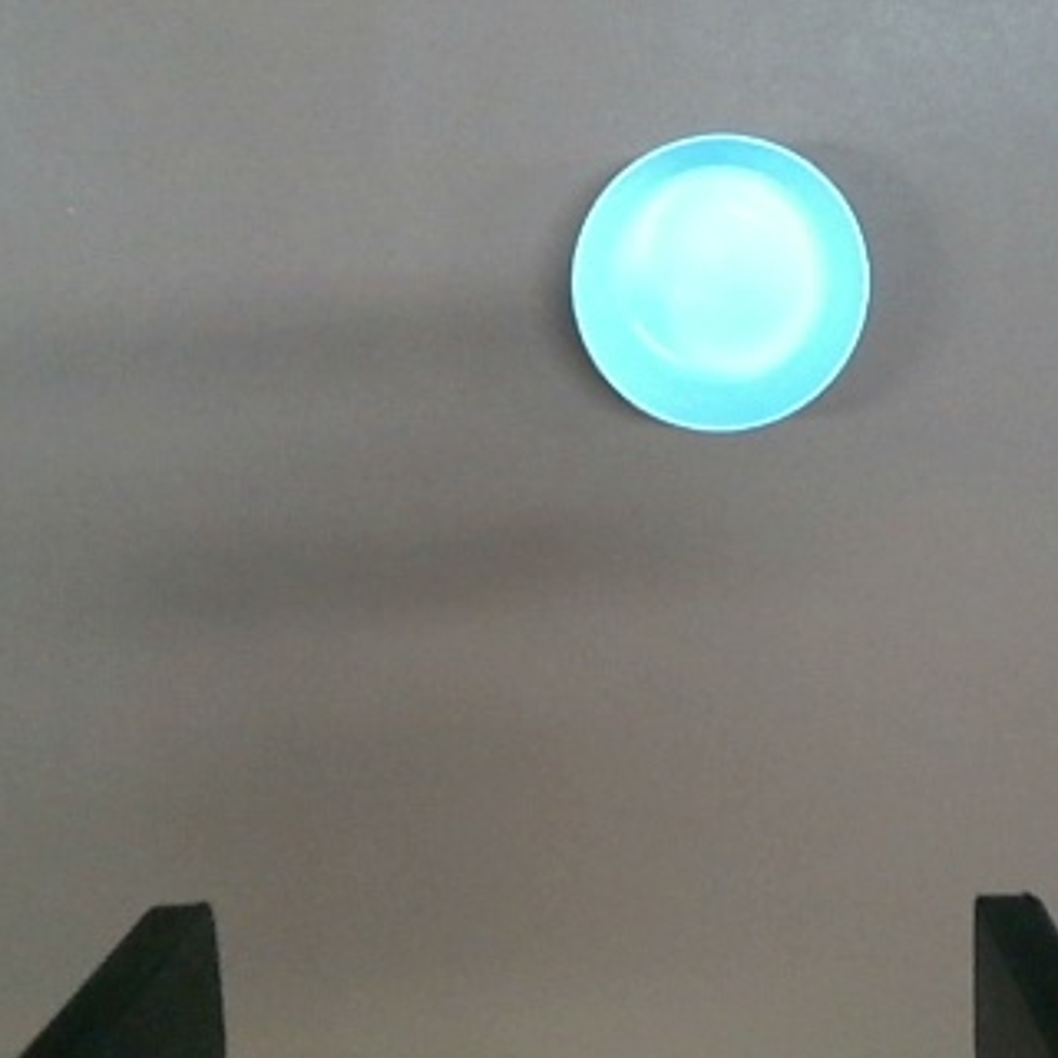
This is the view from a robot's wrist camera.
Q: Does the width of the blue bowl exceed 300mm?
a. Yes
b. No
A: b. No
